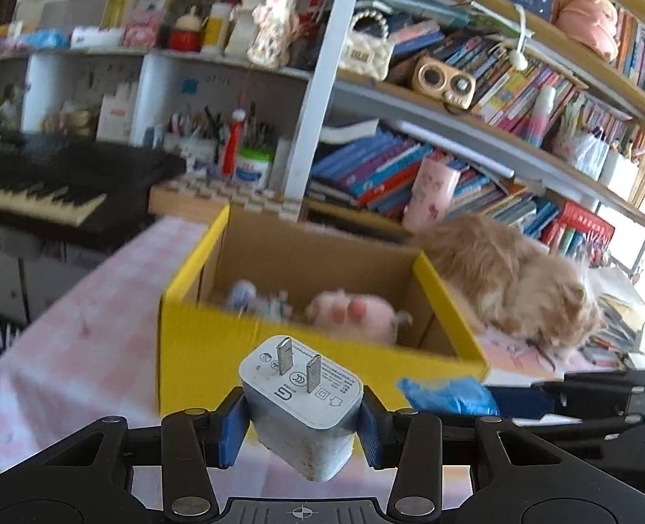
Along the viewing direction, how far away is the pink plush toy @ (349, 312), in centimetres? 36.3 centimetres.
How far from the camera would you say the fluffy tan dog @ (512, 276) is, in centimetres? 60.3 centimetres.
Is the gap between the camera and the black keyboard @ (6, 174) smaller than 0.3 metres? No.
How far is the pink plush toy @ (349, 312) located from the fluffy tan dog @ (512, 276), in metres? 0.389 metres.
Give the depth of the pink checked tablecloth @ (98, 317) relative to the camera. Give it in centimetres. 35.0 centimetres.
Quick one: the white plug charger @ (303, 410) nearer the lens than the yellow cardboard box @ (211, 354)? Yes.
